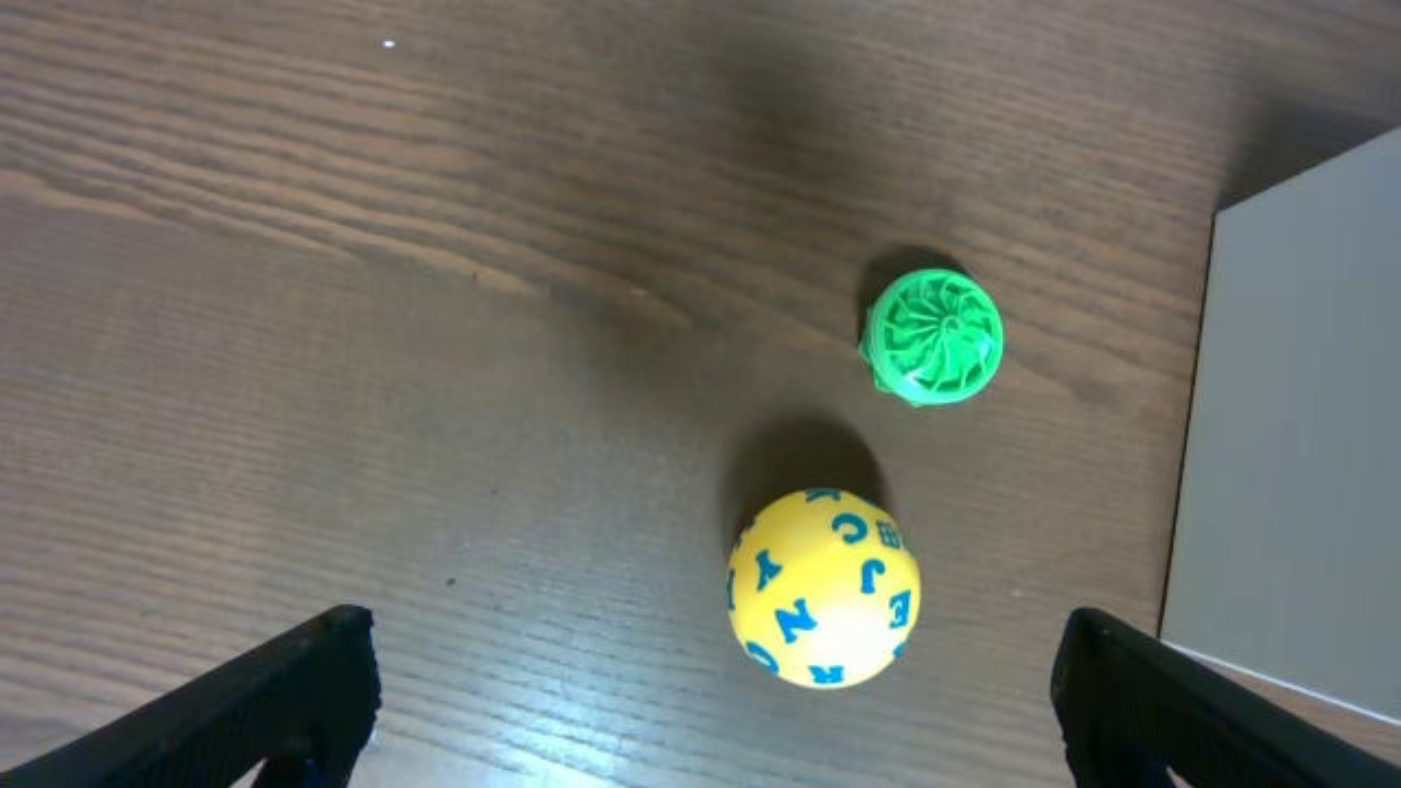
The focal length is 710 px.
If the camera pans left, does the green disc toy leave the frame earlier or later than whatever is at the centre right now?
earlier
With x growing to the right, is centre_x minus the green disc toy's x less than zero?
yes
